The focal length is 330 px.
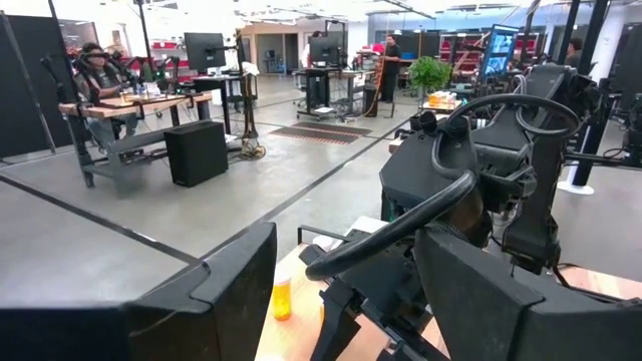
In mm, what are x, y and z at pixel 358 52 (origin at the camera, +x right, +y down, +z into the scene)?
(575, -2106, 5229)

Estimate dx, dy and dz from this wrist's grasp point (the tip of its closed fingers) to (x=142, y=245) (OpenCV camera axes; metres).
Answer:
(-1.303, 0.427, 2.209)

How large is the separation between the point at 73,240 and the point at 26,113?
240.4cm

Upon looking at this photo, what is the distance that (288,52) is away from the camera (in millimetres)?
5846

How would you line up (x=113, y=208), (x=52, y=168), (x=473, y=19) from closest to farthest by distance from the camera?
1. (x=113, y=208)
2. (x=52, y=168)
3. (x=473, y=19)

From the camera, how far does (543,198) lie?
1.874ft

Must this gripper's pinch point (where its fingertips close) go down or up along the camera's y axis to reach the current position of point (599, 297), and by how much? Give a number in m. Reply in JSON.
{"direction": "down", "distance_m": 0.198}

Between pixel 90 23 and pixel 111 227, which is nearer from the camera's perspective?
pixel 111 227

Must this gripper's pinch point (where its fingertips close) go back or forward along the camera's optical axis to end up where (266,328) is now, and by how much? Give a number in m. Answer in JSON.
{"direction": "forward", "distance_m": 0.275}

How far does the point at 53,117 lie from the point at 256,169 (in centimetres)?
261.9

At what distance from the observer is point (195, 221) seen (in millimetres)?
2641

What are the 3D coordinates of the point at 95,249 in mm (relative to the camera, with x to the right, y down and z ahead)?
(-1599, 465, 2264)

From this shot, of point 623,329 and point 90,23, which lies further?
point 90,23

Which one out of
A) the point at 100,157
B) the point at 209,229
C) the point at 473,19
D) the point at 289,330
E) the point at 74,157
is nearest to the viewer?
the point at 289,330

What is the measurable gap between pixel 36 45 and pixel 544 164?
16.457 feet

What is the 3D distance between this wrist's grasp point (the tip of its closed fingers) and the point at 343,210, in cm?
269.2

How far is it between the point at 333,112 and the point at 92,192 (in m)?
3.83

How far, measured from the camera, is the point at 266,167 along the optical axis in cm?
371.2

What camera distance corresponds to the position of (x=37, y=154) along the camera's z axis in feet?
12.84

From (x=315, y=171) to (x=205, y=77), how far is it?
1761 millimetres

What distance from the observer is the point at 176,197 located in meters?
3.05

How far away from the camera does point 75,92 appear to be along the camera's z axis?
114.03 inches

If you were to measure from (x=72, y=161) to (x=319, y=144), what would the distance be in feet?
10.01

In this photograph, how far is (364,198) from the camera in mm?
3010

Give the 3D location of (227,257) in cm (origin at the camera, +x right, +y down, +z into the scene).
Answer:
(-2.3, 1.8, 7.8)

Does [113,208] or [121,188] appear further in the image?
[121,188]

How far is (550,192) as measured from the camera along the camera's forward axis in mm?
563
